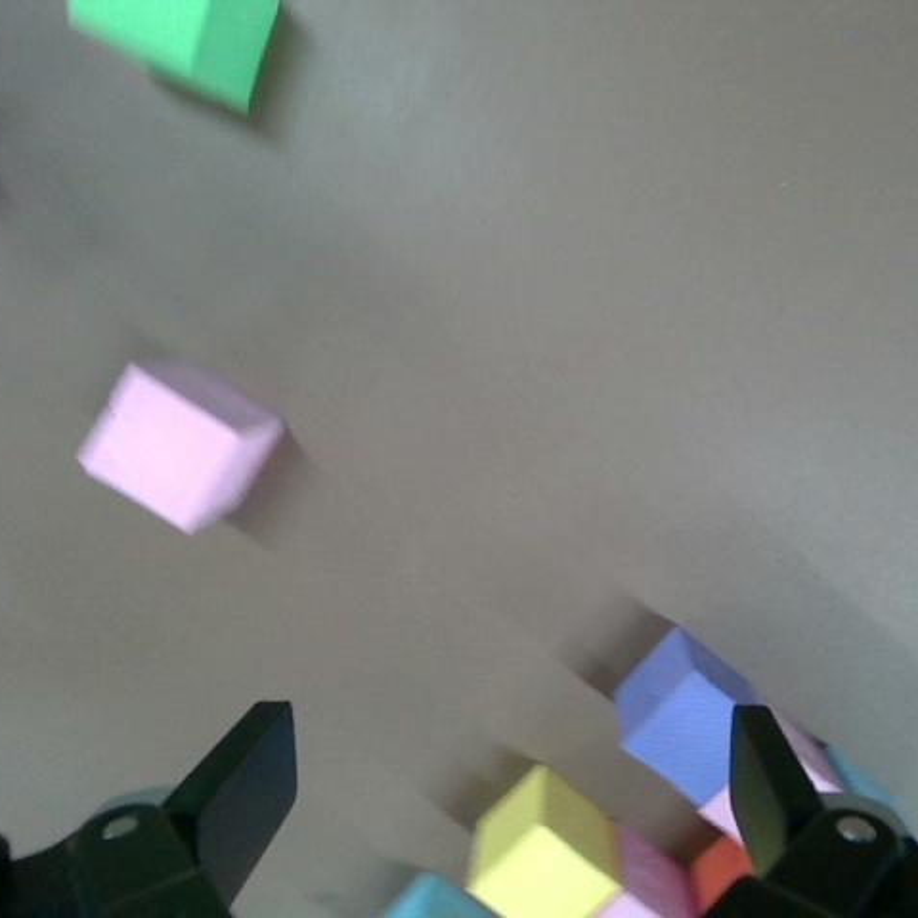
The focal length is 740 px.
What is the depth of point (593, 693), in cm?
46.2
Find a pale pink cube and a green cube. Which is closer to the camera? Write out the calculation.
Pale pink cube: at (178, 444), depth ≈ 37.3 cm
Green cube: at (178, 39), depth ≈ 33.7 cm
Compare the depths: 33.7 < 37.3
Answer: green cube
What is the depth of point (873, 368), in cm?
42.1
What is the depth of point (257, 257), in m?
0.414
